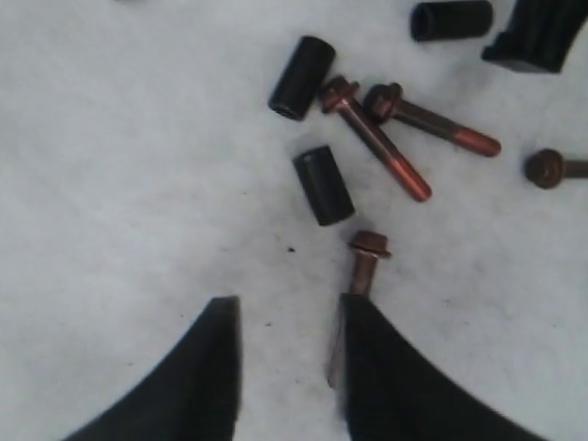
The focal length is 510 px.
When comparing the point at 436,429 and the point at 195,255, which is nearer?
the point at 436,429

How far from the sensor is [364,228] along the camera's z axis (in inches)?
9.93

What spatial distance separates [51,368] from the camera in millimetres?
226

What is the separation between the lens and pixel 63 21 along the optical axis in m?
0.212

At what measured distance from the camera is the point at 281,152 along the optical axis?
0.238m

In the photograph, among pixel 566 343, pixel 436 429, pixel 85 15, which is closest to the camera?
pixel 436 429

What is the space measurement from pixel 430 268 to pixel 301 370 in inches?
3.23

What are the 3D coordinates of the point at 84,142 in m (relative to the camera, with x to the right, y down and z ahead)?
(-0.091, -0.034, 0.219)

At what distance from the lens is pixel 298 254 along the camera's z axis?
0.246m

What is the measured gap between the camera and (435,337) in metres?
0.267

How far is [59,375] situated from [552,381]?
247mm

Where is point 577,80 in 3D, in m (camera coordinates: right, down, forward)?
(0.147, -0.073, 0.267)

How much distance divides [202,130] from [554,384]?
0.228m

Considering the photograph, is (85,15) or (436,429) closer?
(436,429)

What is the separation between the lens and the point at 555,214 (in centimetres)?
27.4

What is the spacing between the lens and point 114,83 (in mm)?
219

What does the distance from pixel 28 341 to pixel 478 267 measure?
0.705ft

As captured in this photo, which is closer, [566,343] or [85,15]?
[85,15]

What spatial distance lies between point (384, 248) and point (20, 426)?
17.8 centimetres

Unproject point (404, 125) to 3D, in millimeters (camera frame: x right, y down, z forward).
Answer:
(54, -47, 250)

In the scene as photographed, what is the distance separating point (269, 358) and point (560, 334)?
15.7 cm

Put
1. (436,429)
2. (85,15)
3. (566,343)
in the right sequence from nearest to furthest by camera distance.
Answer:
1. (436,429)
2. (85,15)
3. (566,343)

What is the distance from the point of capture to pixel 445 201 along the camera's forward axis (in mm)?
260
